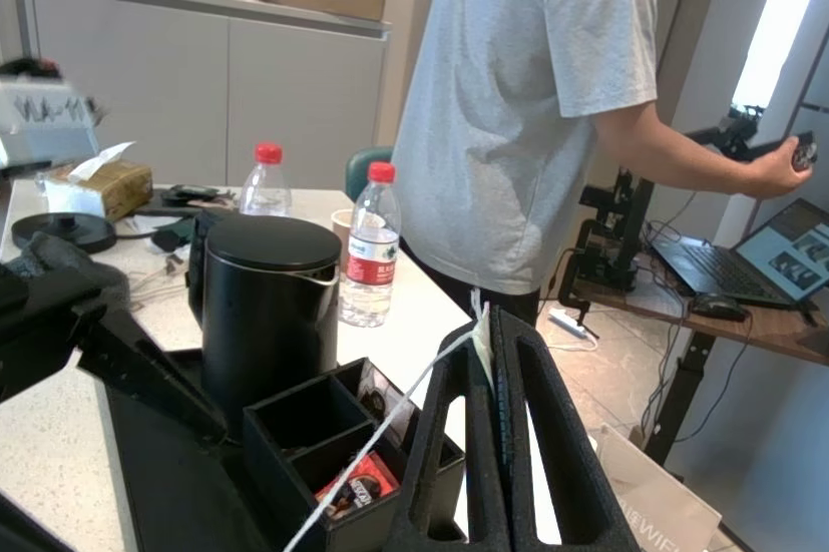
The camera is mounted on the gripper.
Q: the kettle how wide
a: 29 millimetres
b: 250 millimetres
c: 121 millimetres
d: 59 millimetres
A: c
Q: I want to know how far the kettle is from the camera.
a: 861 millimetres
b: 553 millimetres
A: b
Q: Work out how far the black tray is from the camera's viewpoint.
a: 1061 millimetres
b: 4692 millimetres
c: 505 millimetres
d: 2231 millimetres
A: c
